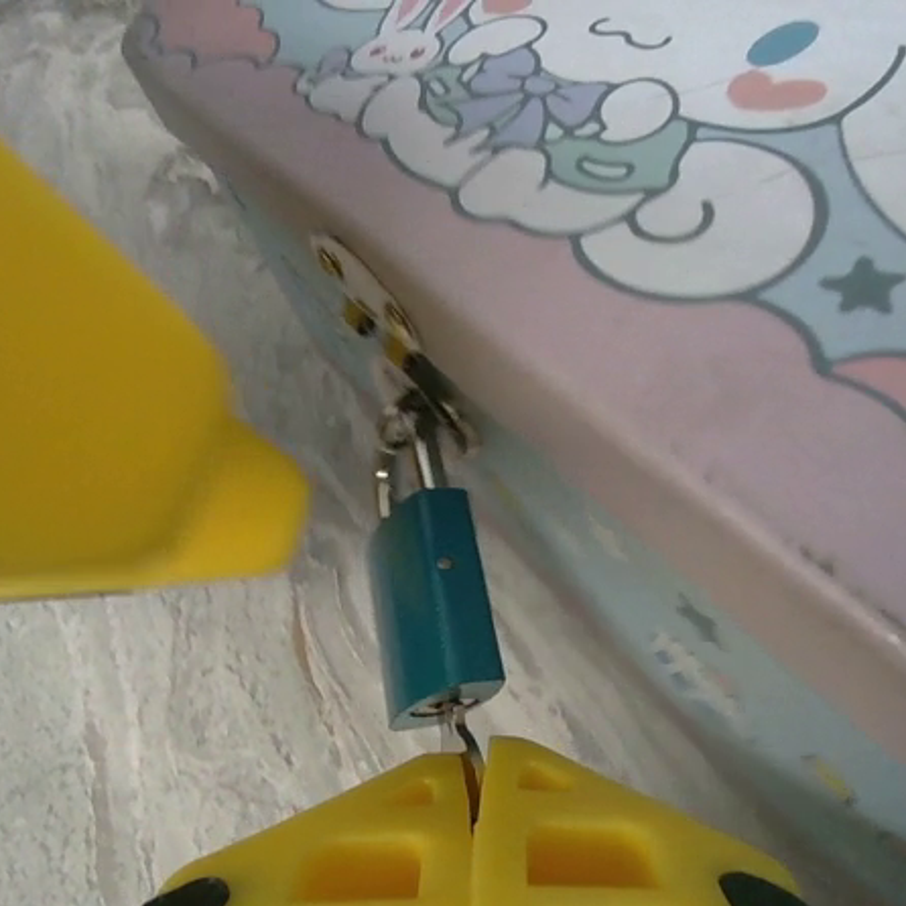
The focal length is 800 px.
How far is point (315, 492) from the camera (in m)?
0.191
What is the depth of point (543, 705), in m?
0.146
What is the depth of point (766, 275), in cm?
7.0
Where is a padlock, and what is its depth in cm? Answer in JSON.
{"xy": [443, 665], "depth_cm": 8.9}
